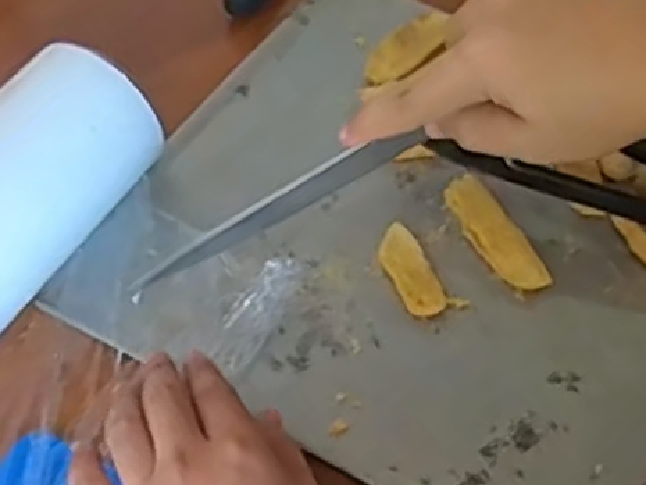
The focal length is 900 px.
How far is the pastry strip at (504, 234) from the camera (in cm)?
53.0
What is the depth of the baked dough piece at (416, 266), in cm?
51.3
